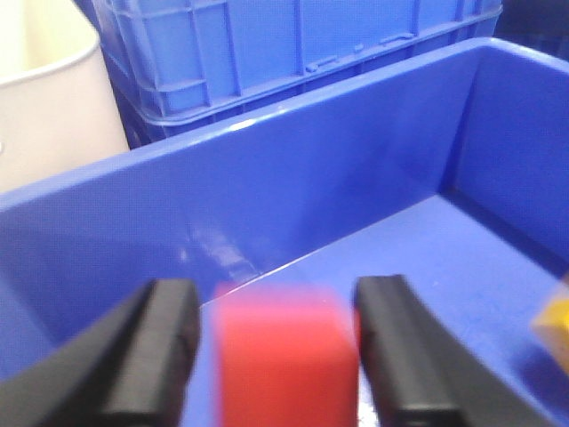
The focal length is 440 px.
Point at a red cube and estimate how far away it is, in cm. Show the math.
Location: (283, 357)
Edge pixels: (218, 361), (357, 361)
Apparent span = 357 − 218 = 139 px
Real span ≈ 3.2 cm
Distance = focal length × real span ÷ apparent span = 440 × 3.2 ÷ 139 = 10.1 cm
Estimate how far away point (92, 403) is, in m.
0.068
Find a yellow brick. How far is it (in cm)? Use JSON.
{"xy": [556, 325], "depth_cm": 30.8}
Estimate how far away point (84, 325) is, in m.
0.347
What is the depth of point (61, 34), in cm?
49.8
